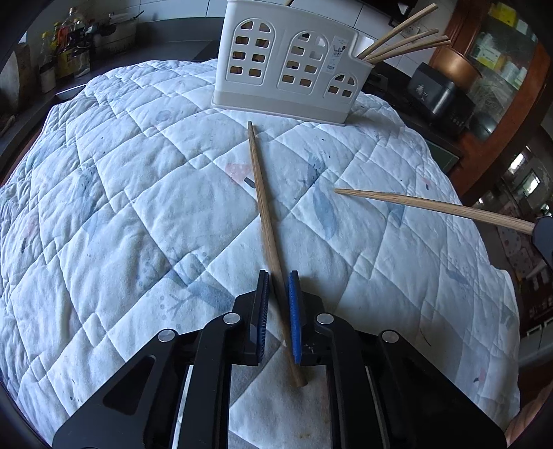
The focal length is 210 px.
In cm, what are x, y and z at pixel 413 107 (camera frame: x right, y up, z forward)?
(59.5, 51.3, 70.2)

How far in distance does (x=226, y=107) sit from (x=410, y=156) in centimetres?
29.1

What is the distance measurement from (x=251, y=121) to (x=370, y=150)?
0.161m

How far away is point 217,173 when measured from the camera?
16.5 centimetres

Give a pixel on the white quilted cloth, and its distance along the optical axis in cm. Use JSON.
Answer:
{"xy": [121, 207], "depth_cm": 12.5}

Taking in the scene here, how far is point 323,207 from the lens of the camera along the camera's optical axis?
174 mm

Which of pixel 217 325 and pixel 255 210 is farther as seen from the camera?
pixel 255 210

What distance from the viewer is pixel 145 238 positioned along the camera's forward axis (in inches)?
4.69

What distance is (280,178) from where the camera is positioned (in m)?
0.180

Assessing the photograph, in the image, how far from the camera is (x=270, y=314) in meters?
0.115

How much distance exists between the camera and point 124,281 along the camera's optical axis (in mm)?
100

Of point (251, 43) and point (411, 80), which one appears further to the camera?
point (411, 80)

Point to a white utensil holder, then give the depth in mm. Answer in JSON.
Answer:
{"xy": [286, 65], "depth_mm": 193}

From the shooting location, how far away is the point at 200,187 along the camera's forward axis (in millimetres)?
153

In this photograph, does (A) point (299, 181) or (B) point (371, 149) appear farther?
(B) point (371, 149)

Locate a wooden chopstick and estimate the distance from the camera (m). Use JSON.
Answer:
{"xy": [262, 207], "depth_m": 0.152}

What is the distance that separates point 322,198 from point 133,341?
175 millimetres

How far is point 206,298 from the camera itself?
11.1 cm

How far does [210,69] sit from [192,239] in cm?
35.6

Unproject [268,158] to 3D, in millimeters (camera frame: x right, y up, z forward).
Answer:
(-10, 60, 191)
